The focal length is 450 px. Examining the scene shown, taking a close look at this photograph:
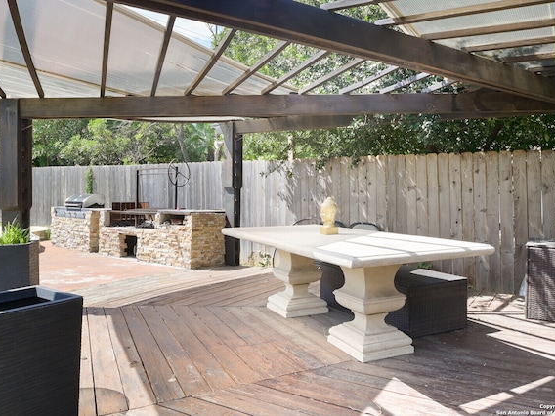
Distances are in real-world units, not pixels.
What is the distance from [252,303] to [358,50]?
263 cm

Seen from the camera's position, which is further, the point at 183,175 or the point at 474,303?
the point at 183,175

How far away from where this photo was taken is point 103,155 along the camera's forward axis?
584 inches

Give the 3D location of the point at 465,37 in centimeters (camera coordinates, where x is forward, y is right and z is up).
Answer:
(338, 140, 127)

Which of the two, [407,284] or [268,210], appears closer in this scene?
[407,284]

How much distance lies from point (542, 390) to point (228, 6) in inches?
107

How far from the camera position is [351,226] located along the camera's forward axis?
18.5ft

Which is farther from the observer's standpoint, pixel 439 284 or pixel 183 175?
pixel 183 175

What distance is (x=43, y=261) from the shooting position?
873cm

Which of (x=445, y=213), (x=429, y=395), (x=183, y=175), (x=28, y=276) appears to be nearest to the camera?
(x=429, y=395)

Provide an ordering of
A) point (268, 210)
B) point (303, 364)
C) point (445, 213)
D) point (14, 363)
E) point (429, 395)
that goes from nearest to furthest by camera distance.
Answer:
point (14, 363), point (429, 395), point (303, 364), point (445, 213), point (268, 210)

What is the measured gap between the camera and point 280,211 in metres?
7.32

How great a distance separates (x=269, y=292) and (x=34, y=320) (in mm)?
3245

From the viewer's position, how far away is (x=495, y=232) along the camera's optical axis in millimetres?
5006

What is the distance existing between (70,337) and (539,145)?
6489 mm

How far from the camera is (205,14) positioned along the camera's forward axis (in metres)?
2.44

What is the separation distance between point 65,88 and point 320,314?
3866 mm

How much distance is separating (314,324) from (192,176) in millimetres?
6183

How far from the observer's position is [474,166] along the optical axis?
204 inches

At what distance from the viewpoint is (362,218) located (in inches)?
240

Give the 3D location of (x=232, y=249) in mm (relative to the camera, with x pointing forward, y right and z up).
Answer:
(7798, -792, -724)

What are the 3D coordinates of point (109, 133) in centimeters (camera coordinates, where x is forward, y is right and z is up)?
(1471, -553, 247)

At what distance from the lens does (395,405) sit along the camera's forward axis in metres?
2.34
